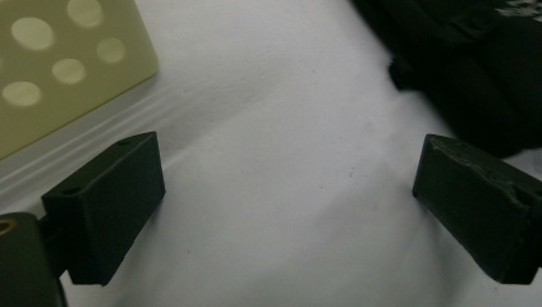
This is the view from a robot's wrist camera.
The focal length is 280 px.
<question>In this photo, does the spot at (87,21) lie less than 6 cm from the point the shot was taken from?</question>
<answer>No.</answer>
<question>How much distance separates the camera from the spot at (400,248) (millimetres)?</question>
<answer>It's roughly 88 mm from the lens.</answer>
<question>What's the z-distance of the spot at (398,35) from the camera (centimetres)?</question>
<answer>It's about 11.9 cm away.</answer>
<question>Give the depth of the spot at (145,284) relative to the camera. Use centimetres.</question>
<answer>It's about 8.1 cm away.</answer>
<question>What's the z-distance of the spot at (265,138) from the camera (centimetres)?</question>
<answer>Maybe 10.4 cm.</answer>
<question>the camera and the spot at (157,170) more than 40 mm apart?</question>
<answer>Yes.</answer>
